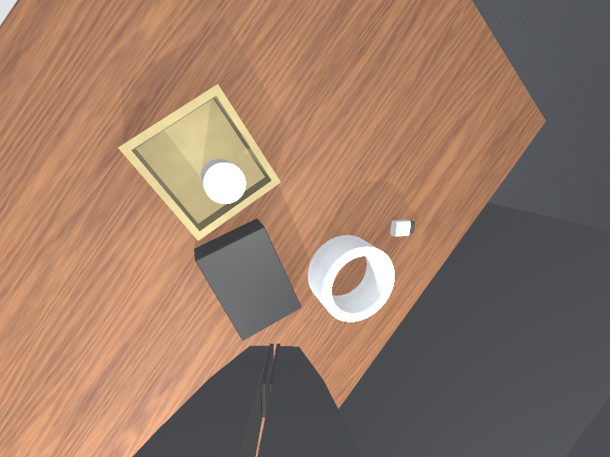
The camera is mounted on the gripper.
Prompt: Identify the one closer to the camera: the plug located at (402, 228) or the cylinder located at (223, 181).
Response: The cylinder

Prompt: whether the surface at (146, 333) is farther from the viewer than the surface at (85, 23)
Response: Yes

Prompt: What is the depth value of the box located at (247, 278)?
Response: About 13.5 in

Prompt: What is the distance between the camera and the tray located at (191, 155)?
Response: About 12.7 in

